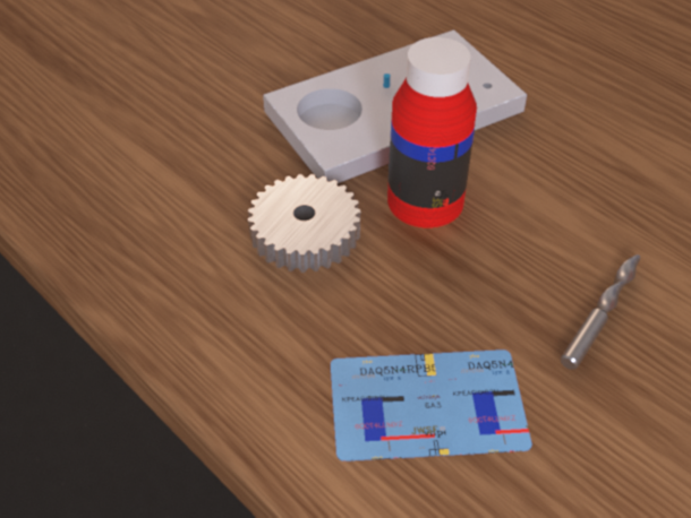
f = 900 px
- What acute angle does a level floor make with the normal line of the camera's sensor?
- 48 degrees.
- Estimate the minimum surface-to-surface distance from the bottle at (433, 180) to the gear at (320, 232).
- 1.9 centimetres.
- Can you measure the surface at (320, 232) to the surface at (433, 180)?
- 6.4 centimetres.
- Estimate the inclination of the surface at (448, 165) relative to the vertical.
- 0 degrees.
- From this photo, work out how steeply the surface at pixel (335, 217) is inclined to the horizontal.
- 0 degrees.
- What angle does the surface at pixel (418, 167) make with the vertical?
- 0 degrees.
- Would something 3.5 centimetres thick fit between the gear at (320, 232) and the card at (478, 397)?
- Yep.
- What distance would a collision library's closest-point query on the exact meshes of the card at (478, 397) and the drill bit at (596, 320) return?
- 2.2 centimetres.
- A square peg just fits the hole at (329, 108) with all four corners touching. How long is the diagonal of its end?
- 3.9 centimetres.
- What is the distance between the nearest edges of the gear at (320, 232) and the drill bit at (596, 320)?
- 12.0 centimetres.
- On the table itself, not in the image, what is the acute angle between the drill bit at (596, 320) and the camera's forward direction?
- 35 degrees.
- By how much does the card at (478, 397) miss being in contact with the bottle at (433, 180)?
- 8.3 centimetres.
